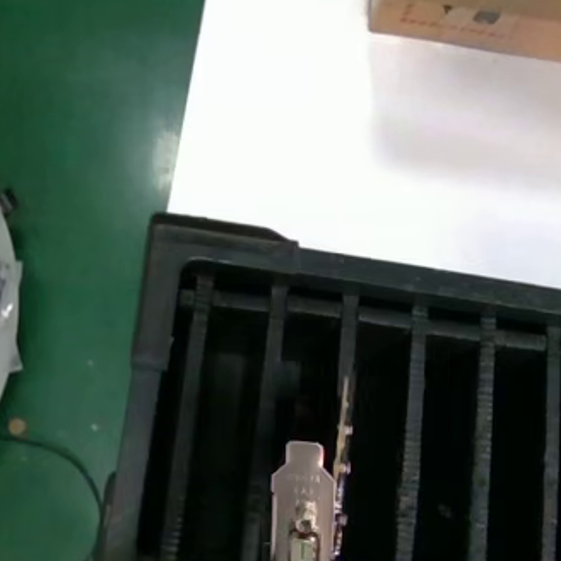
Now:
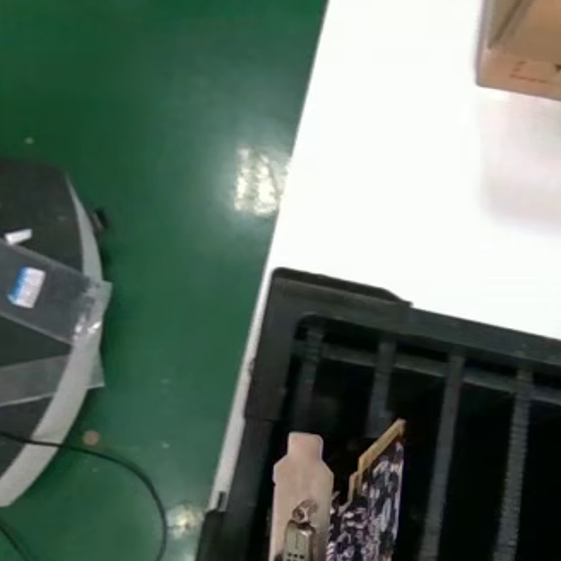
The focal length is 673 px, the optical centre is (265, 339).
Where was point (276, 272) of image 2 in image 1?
[155, 218]
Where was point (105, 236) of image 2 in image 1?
[15, 217]
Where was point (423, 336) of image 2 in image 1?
[312, 275]
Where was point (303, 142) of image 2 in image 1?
[194, 100]
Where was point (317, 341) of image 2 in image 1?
[207, 289]
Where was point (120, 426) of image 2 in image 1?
[46, 411]
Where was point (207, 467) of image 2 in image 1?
hidden
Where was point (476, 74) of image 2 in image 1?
[368, 20]
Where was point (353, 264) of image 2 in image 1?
[253, 217]
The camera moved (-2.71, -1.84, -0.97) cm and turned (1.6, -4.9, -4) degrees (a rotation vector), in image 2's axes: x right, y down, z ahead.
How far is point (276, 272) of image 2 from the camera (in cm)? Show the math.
In image 1: (155, 218)
Lens distortion: small
Without the rotation = (155, 218) rotated by (-1.6, 4.9, 4) degrees = (222, 233)
Disparity in x = 222 - 276 = -54 px
Pixels from centre = 222 - 265 = -43 px
Depth = (focal length · move right - pixels from centre · move ahead) / disparity = (673 · (-2.71) - (-43) · (-0.97)) / (-54) = (-1823.83 - 41.71) / (-54) = -1865.54 / (-54) = 34.5 cm
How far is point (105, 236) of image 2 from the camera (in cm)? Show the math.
In image 1: (15, 217)
Lens distortion: small
Without the rotation = (15, 217) rotated by (-1.6, 4.9, 4) degrees = (88, 225)
Disparity in x = 88 - 105 = -17 px
Pixels from centre = 88 - 265 = -177 px
Depth = (focal length · move right - pixels from centre · move ahead) / disparity = (673 · (-2.71) - (-177) · (-0.97)) / (-17) = (-1823.83 - 171.69) / (-17) = -1995.52 / (-17) = 117.4 cm
